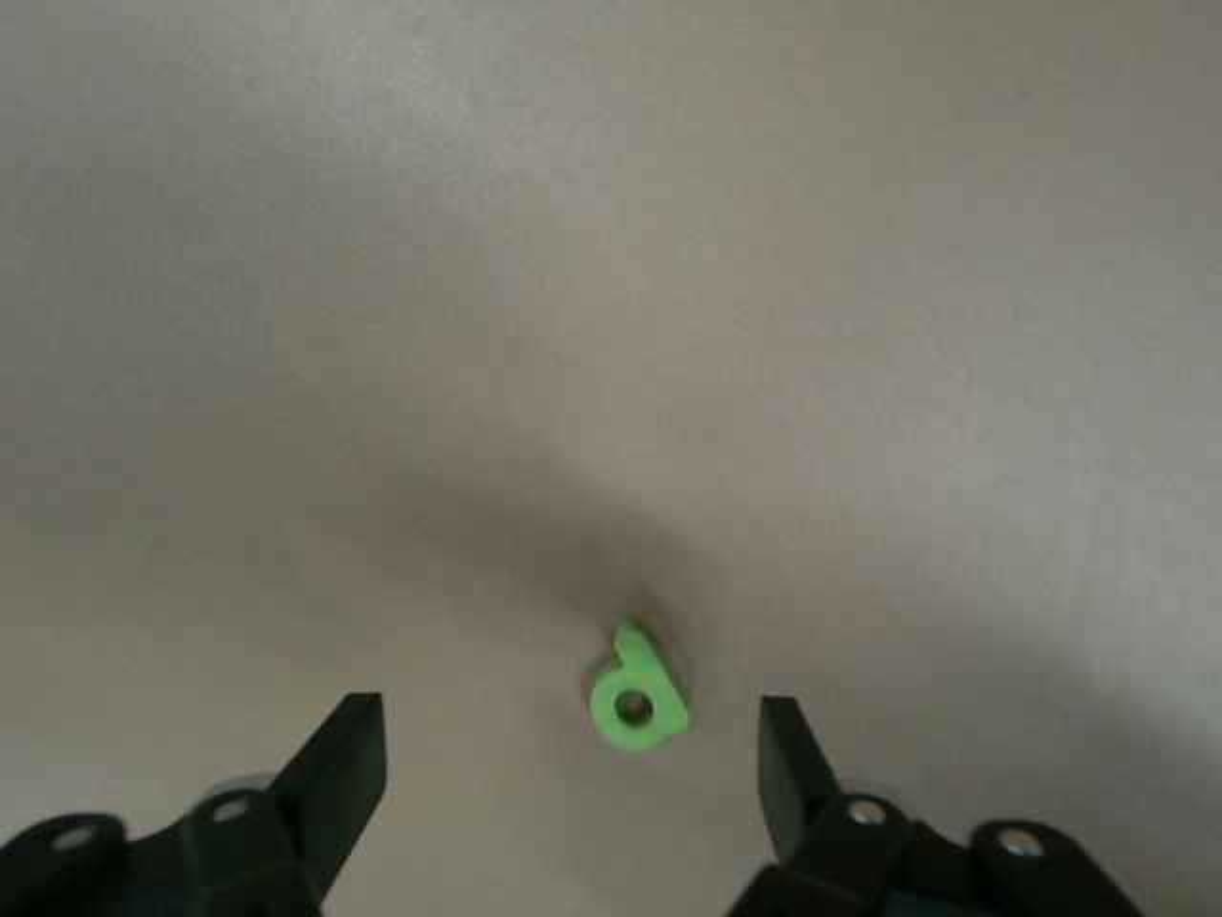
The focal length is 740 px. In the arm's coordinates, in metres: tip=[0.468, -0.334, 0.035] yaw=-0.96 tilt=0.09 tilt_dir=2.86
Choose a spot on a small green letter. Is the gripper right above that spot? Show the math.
Small green letter: at (638, 705)
Spot straight below the gripper: (590, 668)
Gap right in the picture ≈ 0.013 m
Gap up in the picture ≈ -0.011 m
Picture right, in the arm's axes = (cos(yaw), sin(yaw)) = (cos(-0.96), sin(-0.96)) = (0.574, -0.819)
Picture up, in the arm's axes = (-sin(yaw), cos(yaw)) = (0.819, 0.574)
Move = gap right × picture right + gap up × picture up = 0.013 × (0.574, -0.819) + (-0.011) × (0.819, 0.574) = (-0.002, -0.017) m
Goal = tip + move = (0.468, -0.334) + (-0.002, -0.017) = (0.466, -0.351) m
Distance to move = √((-0.002)² + (-0.017)²) = 0.017 m
Lined up (within 0.02 m)? 0.017 < 0.02, so yes
